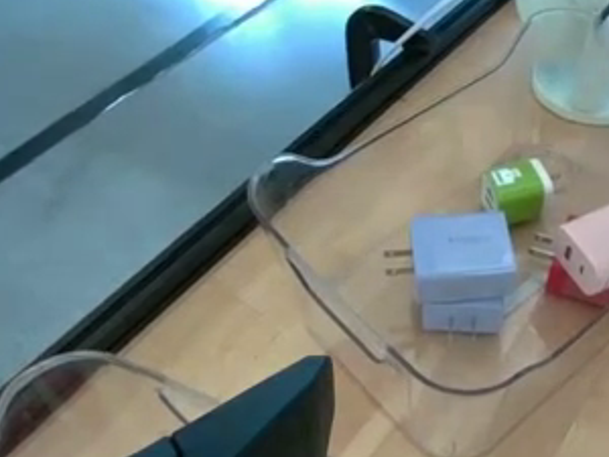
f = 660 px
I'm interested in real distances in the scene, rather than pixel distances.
need distance the spot at pixel (518, 232) to the spot at pixel (514, 53)
Answer: approximately 0.20 metres
Which one's nearer, the spot at pixel (151, 102) or the spot at pixel (514, 53)?
Answer: the spot at pixel (514, 53)
how far between the spot at pixel (325, 25) and the spot at pixel (151, 102)
Answer: approximately 0.60 metres
